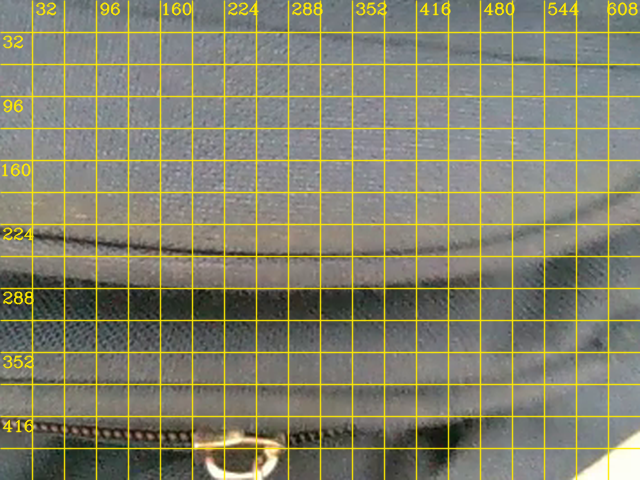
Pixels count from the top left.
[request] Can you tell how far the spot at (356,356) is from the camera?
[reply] 9.9 centimeters
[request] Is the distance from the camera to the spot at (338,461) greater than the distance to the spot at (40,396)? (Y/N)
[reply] Y
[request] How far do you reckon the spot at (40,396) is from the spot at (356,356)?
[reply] 4.4 centimeters
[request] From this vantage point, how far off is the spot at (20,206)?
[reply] 8.3 centimeters
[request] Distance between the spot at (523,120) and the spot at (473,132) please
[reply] 0.7 centimeters
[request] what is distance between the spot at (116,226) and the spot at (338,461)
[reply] 5.6 centimeters
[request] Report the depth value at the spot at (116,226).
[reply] 8.4 centimeters
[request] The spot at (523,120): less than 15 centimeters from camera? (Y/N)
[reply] Y
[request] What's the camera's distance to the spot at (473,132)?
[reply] 9.4 centimeters
